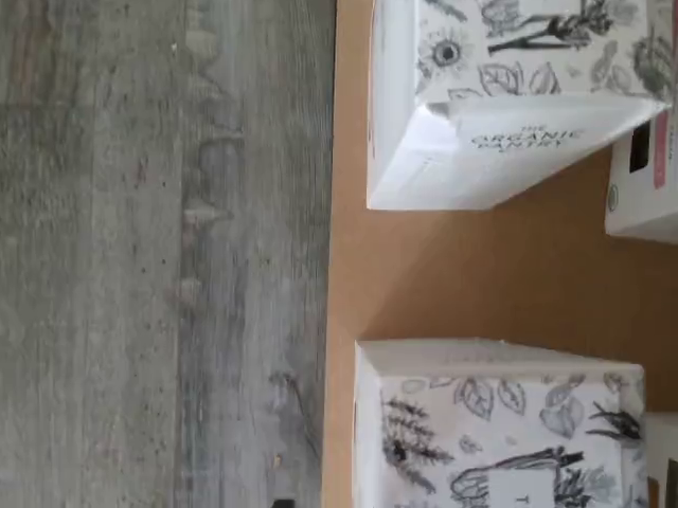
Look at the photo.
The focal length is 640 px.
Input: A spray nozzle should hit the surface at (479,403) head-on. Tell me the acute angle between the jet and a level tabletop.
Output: 82°
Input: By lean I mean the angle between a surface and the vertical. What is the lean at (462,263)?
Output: 86°
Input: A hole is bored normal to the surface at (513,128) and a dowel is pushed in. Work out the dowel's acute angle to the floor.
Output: 9°
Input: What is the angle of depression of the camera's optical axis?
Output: 85°
